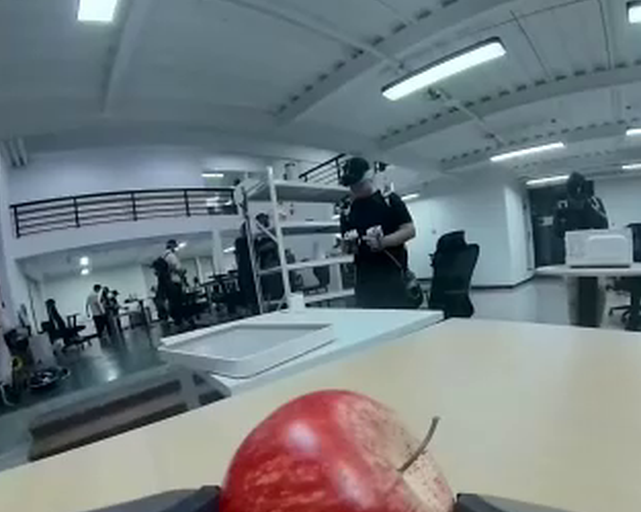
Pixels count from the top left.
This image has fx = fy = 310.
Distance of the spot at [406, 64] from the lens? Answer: around 2.89 meters
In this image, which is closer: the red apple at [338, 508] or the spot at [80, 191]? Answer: the red apple at [338, 508]
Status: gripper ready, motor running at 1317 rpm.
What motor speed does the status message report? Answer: The reported motor speed is 1317 rpm.
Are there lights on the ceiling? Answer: Yes, there are.
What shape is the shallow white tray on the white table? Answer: The tray is rectangular.
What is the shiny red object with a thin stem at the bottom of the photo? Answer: An apple
